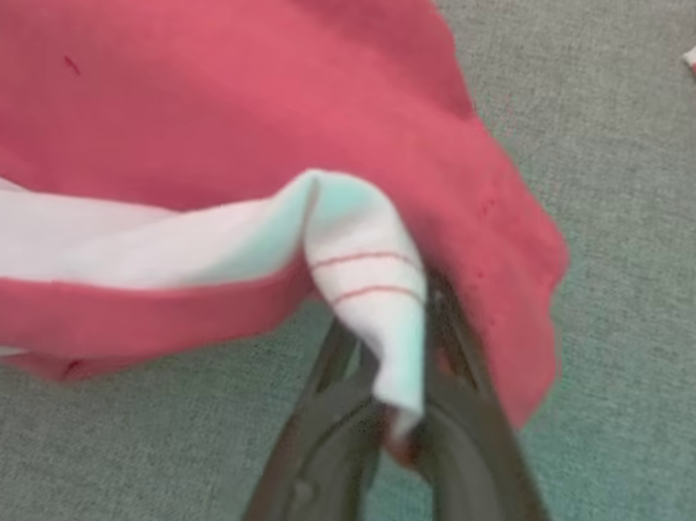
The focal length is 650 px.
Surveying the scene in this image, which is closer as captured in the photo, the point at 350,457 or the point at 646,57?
the point at 350,457

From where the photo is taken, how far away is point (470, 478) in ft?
0.219

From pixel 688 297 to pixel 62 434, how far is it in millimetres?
151

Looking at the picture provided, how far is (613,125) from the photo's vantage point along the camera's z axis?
17.1 cm

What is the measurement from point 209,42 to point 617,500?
0.409 ft

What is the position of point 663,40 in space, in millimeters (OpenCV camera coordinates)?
(92, -64, 182)

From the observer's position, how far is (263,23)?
115 millimetres

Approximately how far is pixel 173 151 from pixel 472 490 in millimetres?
75

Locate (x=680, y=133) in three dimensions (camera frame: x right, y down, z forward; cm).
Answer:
(9.0, -3.4, 17.0)

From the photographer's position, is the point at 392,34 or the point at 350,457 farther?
the point at 392,34

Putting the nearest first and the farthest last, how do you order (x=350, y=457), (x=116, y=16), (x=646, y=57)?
(x=350, y=457) < (x=116, y=16) < (x=646, y=57)

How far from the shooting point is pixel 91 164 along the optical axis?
0.118 metres

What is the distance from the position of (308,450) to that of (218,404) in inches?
3.37

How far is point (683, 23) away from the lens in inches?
7.26

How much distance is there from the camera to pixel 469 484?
0.066m

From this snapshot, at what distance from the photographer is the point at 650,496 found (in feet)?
0.457

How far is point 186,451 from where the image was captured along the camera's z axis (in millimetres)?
150

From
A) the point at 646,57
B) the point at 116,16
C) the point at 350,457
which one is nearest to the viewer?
the point at 350,457

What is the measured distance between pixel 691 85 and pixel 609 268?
0.064 m

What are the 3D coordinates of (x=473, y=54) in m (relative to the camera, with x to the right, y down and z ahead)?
(0.036, -0.059, 0.182)

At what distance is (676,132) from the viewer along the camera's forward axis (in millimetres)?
170
